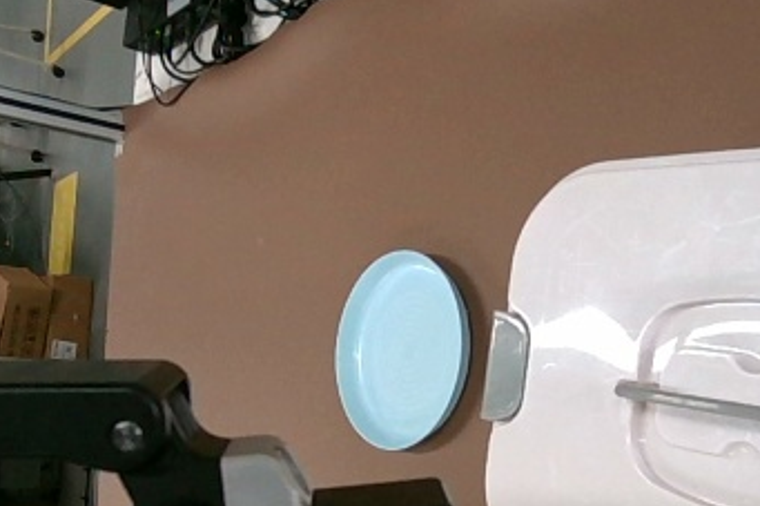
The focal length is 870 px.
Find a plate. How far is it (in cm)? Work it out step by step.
Location: (404, 335)
Edge pixels: (402, 250), (402, 449)
Apparent size = 449 - 250 = 199 px
Physical size ≈ 18.3 cm
Depth = focal length × physical size / apparent size = 870 × 18.3 / 199 = 80.0 cm
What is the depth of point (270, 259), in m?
1.014
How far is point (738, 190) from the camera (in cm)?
40.1
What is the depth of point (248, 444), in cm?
15.2
